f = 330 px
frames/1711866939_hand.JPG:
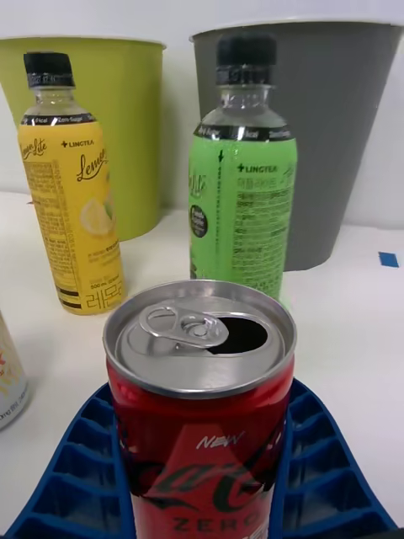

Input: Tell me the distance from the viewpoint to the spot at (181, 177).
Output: It's 20.9 in away.
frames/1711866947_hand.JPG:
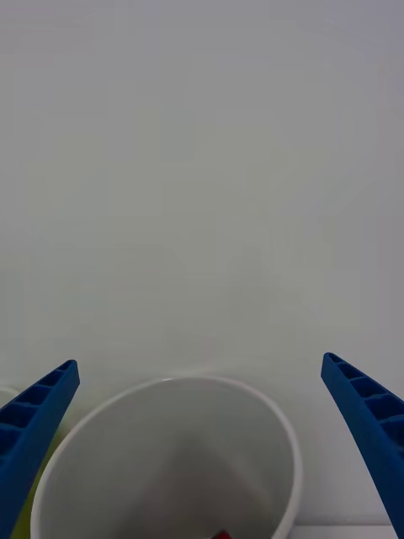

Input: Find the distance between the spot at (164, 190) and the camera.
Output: The spot at (164, 190) sits about 11.7 in away.
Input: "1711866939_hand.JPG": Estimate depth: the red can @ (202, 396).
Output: I'd say 3.4 in.
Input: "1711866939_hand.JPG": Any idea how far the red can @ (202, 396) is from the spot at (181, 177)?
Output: It comes to 19.0 in.
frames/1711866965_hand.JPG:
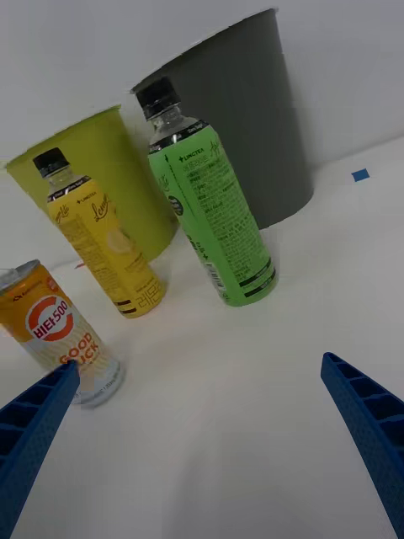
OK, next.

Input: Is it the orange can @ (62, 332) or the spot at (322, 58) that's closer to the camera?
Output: The orange can @ (62, 332), by the look of it.
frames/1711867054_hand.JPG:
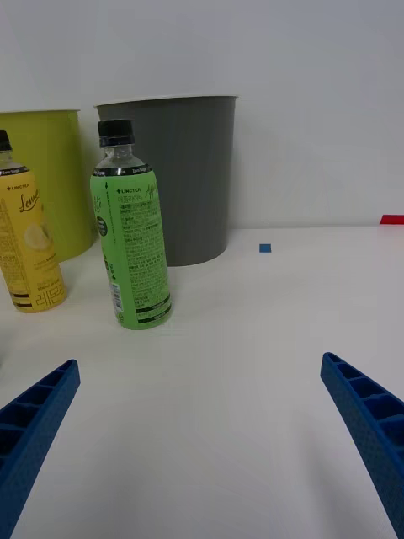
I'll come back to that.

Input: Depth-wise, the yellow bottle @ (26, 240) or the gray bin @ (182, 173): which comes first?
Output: Pretty sure it's the yellow bottle.
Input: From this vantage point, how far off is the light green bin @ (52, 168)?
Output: The camera is 19.1 in from the light green bin @ (52, 168).
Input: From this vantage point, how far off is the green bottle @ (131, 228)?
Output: The depth is 12.1 in.
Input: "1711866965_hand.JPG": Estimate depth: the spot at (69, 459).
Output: The depth is 10.1 in.
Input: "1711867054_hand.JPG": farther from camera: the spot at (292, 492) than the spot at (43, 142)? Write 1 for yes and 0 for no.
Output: 0
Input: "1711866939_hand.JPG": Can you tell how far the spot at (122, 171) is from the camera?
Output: 15.7 in from the camera.
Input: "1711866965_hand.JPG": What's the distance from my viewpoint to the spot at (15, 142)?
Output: Maybe 24.4 in.
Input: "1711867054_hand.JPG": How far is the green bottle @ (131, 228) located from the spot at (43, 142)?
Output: About 10.4 in, straight-line.
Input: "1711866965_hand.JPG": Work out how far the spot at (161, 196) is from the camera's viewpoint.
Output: About 24.7 in.
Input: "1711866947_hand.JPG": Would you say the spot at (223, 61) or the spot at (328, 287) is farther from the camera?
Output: The spot at (328, 287) is farther.
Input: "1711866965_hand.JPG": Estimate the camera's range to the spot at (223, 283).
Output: Maybe 12.3 in.
